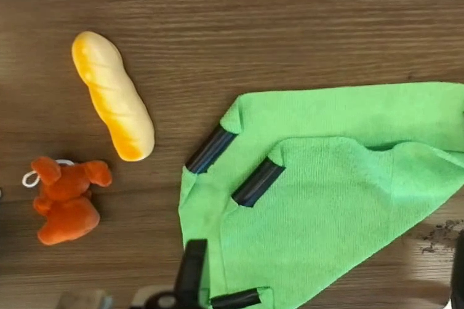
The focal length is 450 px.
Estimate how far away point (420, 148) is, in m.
0.345
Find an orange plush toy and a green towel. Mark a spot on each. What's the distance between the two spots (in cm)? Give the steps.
Orange plush toy: pixel (61, 204), depth ≈ 37.3 cm
Green towel: pixel (373, 146), depth ≈ 35.5 cm
Gap in the image plane ≈ 25.7 cm
Depth gap = 37.3 - 35.5 = 1.8 cm
Distance = √(gap in the image plane² + depth gap²) = √(25.7² + 1.8²) = 25.8 cm
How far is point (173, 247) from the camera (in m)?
0.430
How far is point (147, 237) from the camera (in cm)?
42.5
